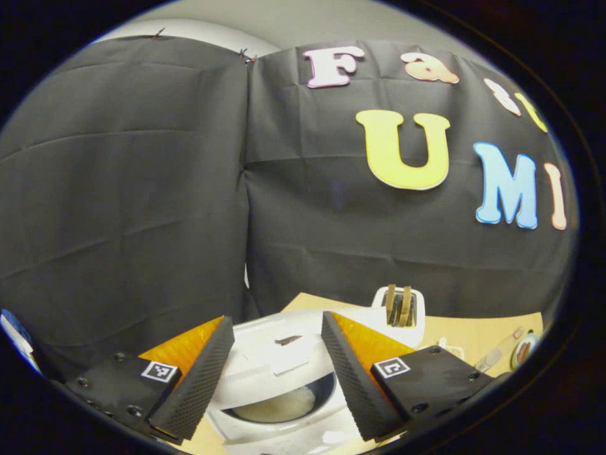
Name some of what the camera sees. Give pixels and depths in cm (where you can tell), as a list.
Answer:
- toaster (401,306): 38.5 cm
- white rice cooker (275,430)

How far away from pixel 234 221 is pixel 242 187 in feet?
0.634

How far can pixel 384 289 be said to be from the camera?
492mm

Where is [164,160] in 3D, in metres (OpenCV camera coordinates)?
(-0.504, -0.289, 0.581)

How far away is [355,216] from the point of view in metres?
0.724

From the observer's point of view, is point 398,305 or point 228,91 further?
point 228,91

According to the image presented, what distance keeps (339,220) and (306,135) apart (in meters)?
0.409

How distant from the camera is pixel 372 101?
604 millimetres

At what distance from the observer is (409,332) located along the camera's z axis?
315mm

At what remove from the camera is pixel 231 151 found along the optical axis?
846 millimetres

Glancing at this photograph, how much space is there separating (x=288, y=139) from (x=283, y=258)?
1.963 ft

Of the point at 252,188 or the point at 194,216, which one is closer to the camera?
the point at 194,216

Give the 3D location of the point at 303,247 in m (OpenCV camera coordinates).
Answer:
(0.005, 0.095, 0.849)

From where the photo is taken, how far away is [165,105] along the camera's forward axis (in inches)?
20.21

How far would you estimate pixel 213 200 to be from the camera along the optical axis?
800mm

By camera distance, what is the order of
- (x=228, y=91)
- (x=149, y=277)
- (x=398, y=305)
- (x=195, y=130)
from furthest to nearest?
(x=228, y=91) → (x=195, y=130) → (x=149, y=277) → (x=398, y=305)

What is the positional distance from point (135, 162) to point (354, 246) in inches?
34.66

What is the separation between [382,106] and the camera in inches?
23.37
